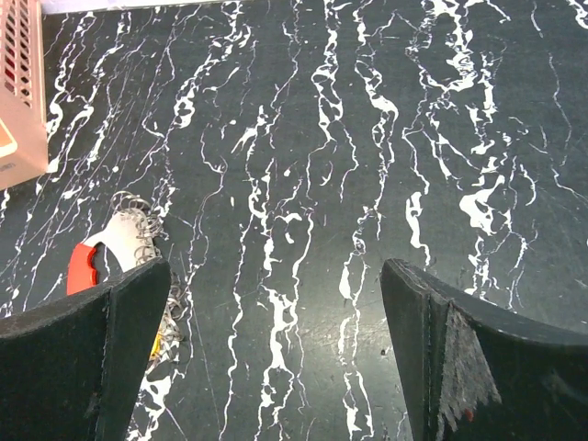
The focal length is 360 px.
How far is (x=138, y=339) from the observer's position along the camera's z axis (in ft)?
0.378

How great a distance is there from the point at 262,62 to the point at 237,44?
0.047 meters

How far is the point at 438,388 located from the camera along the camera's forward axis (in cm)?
9.5

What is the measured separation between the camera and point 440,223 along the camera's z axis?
30.8 cm

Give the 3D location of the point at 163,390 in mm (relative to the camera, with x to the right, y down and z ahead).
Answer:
(-106, 134, 289)

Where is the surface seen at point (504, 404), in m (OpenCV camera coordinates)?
(0.040, 0.034, 0.068)

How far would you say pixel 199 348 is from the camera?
297mm

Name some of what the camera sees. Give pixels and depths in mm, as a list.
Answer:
- coils (151, 223): 351 mm

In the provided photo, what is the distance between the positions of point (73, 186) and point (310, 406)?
32.7 centimetres

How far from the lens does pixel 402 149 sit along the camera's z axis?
34.1cm

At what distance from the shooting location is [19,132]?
1.228ft

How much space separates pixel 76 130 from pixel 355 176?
1.074 ft

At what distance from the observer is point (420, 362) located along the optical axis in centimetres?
10.8

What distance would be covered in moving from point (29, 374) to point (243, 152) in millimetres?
318

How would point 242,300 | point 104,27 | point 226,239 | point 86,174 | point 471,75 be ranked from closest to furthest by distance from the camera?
1. point 242,300
2. point 226,239
3. point 471,75
4. point 86,174
5. point 104,27

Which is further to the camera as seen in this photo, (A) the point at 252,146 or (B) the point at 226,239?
(A) the point at 252,146

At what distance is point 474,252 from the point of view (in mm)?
294

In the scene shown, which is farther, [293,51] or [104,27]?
[104,27]
